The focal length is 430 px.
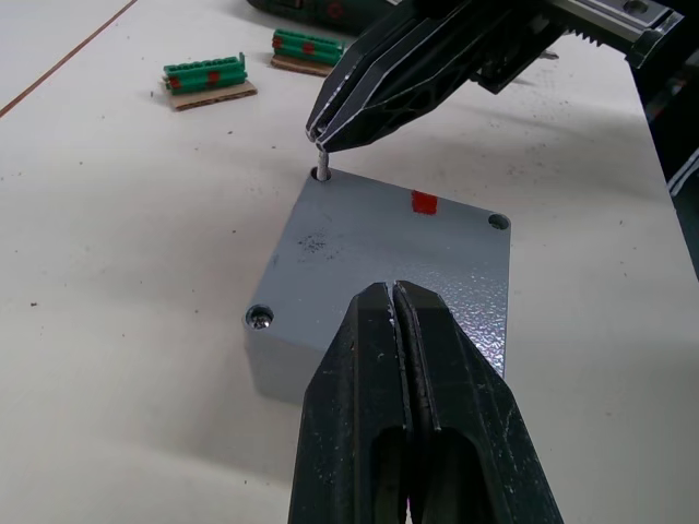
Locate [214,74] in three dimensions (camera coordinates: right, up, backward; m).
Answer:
(-0.082, 0.112, -0.254)

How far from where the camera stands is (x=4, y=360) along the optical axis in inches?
6.14

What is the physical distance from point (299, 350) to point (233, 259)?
8.5 centimetres

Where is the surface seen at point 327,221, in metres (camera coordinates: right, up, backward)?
(-0.008, 0.013, -0.143)

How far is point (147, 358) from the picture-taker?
0.531 ft

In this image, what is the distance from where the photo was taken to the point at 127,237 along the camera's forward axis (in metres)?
0.19

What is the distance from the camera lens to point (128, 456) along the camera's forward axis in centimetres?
14.2

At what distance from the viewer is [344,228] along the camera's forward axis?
14.2cm

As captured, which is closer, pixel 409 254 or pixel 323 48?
pixel 409 254

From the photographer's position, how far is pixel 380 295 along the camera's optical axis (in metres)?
0.09

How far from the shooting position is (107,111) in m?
0.24

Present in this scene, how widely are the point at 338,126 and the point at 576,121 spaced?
0.22 m

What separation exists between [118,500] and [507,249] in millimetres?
152

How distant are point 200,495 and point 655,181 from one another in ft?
0.98

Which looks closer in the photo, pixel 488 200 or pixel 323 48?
pixel 488 200

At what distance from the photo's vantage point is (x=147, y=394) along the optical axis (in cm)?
15.4

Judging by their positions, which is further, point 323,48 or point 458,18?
point 323,48

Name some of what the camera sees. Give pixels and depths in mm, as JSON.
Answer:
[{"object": "lid", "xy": [382, 246], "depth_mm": 141}, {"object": "small screw", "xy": [324, 170], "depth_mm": 149}]
